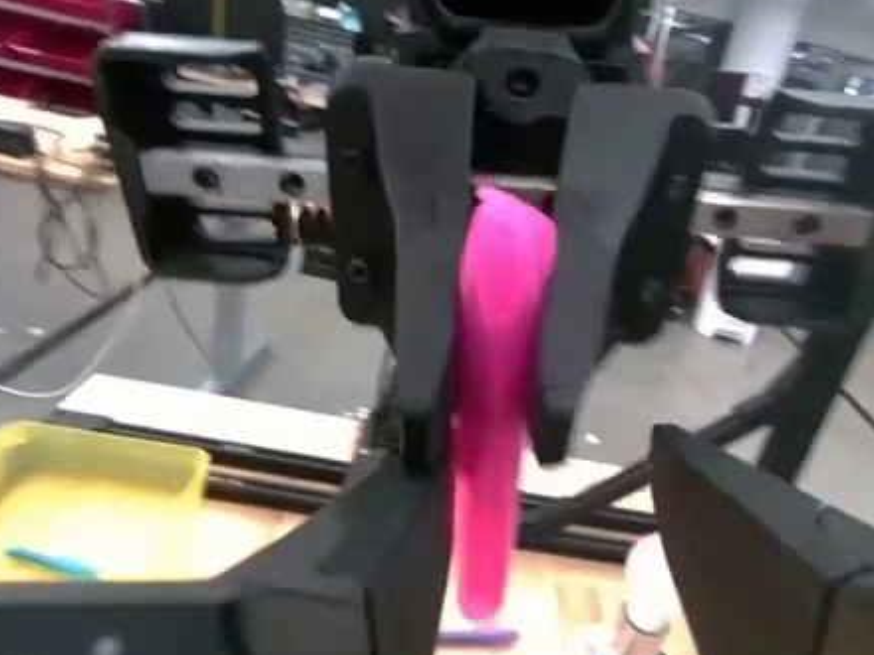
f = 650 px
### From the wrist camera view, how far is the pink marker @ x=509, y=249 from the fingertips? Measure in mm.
39mm.

